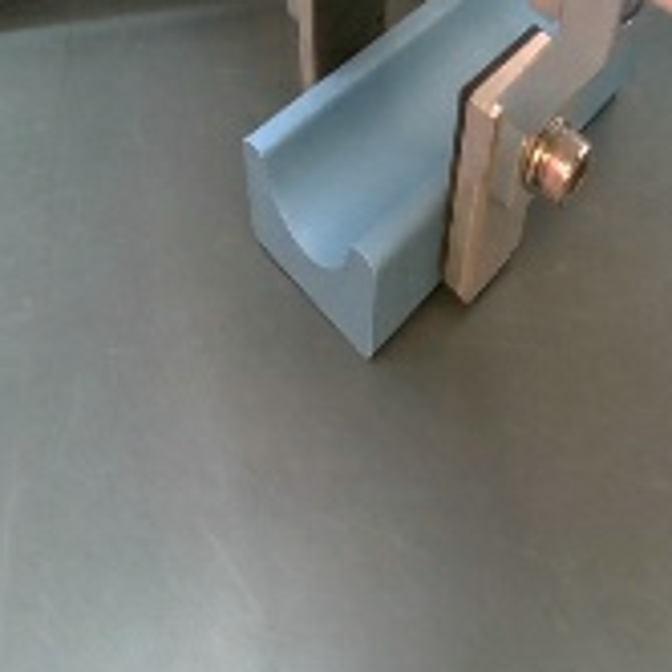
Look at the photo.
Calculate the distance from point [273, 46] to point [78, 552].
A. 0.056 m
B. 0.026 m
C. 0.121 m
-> C
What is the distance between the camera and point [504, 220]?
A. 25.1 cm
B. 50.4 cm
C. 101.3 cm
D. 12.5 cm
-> D
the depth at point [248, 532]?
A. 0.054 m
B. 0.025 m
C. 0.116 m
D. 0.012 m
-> C
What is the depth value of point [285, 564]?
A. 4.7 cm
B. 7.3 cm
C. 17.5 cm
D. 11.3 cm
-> D
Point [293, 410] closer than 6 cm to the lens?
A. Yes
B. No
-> B
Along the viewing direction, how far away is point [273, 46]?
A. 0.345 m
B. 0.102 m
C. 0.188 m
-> C
